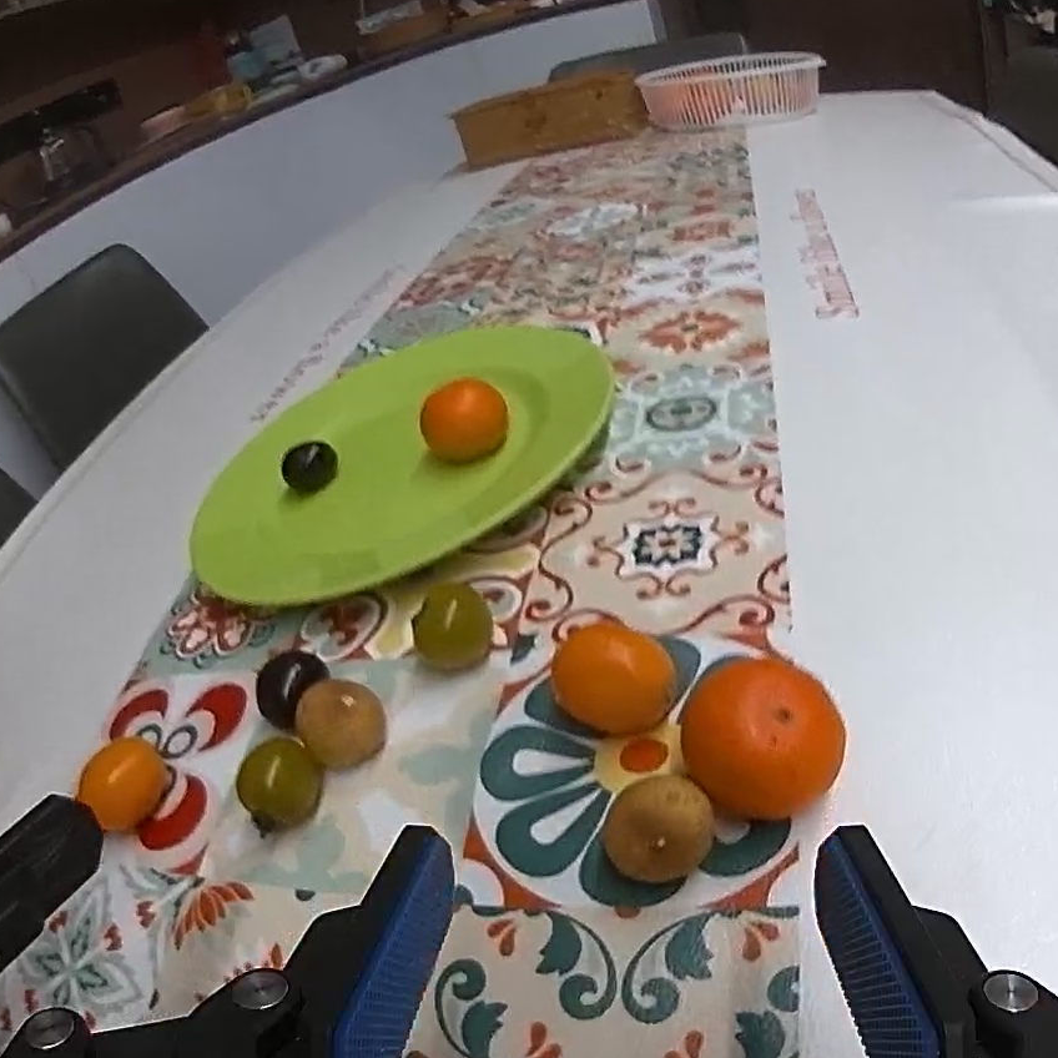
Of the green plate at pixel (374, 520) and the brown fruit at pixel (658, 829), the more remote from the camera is the green plate.
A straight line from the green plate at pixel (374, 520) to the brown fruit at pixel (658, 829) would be 21 cm long.
